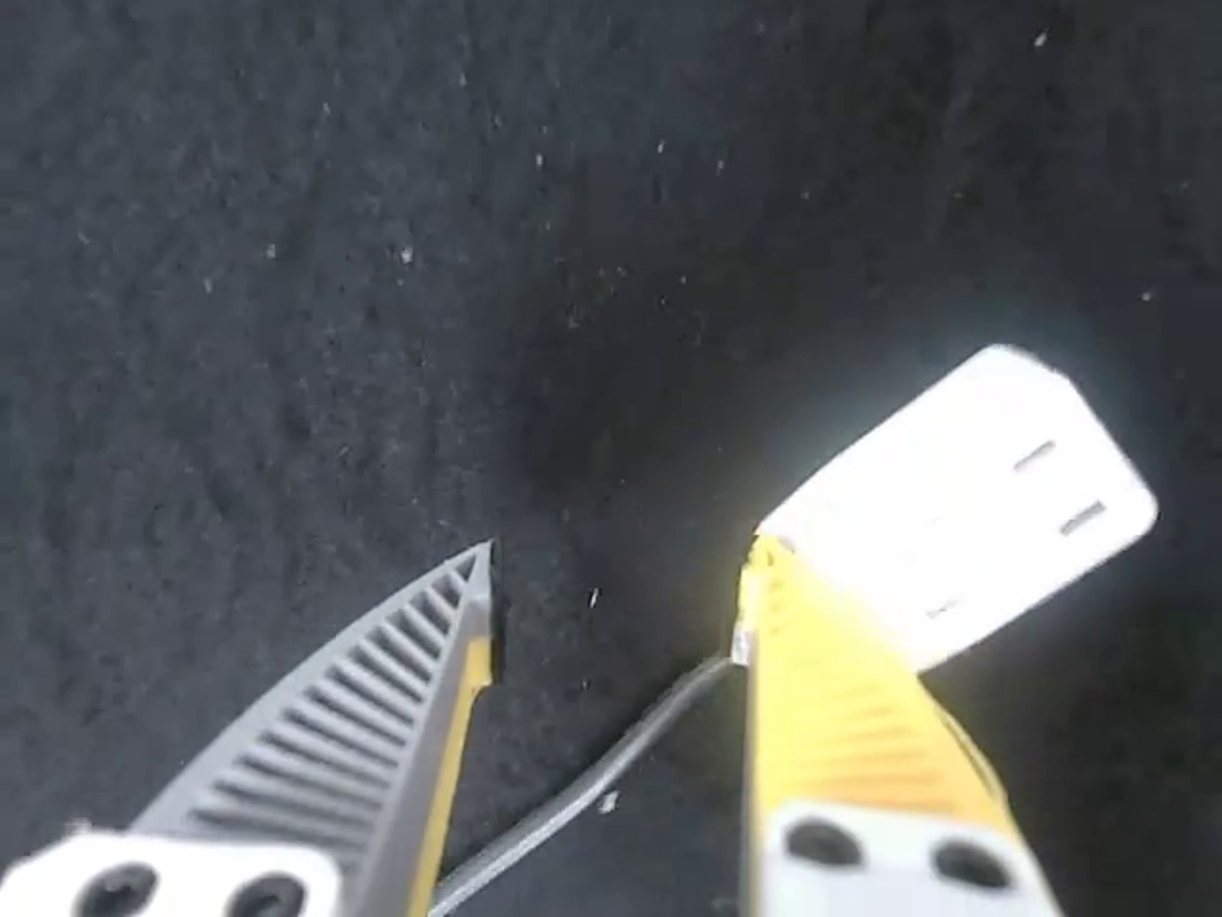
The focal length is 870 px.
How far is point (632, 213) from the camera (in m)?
0.13
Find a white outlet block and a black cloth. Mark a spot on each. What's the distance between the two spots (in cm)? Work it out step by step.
White outlet block: at (995, 491), depth ~ 13.4 cm
Black cloth: at (379, 285), depth ~ 13.3 cm
Difference across the image ~ 10.0 cm
Depth difference = 13.4 - 13.3 = 0.1 cm
Total distance = sqrt(difference across the image**2 + depth difference**2) = sqrt(10.0**2 + 0.1**2) = 10.0 cm
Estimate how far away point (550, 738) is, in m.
0.15
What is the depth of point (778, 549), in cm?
12.0
